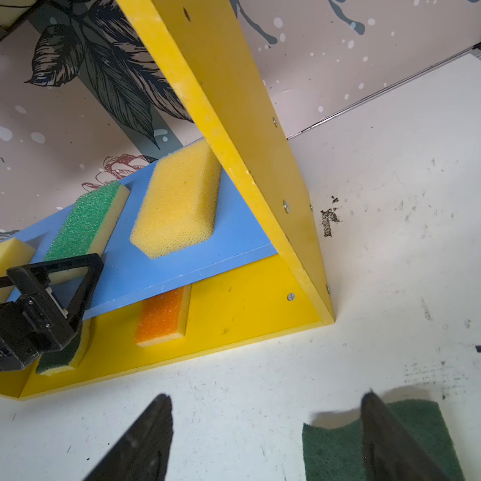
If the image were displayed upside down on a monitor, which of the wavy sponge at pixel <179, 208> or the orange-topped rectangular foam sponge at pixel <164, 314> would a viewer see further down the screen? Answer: the wavy sponge
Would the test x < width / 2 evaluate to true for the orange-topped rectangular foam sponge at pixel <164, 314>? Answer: yes
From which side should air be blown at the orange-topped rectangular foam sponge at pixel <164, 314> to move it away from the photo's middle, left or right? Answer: right
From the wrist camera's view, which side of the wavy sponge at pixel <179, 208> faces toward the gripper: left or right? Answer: right
